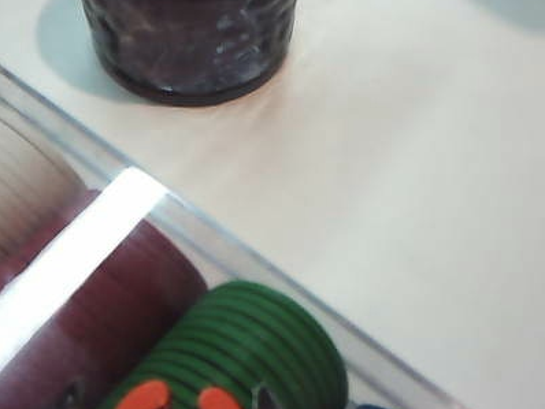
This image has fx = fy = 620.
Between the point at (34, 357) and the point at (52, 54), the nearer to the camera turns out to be the point at (34, 357).
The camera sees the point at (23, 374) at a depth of 11.3 centimeters.
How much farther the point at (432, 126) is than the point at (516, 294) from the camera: 3.2 centimeters.
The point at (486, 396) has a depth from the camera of 16.0 centimeters.
